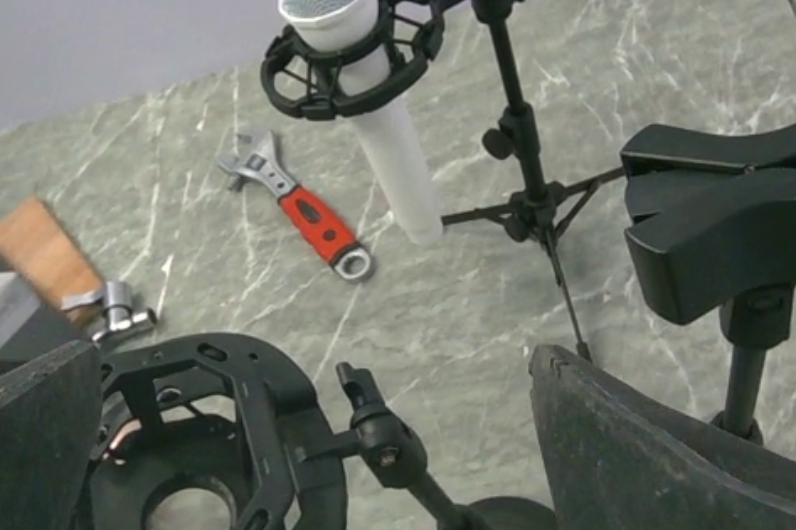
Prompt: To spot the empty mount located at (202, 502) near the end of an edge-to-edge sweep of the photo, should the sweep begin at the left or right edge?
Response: right

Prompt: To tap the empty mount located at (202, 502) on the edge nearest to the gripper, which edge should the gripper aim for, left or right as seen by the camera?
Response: right

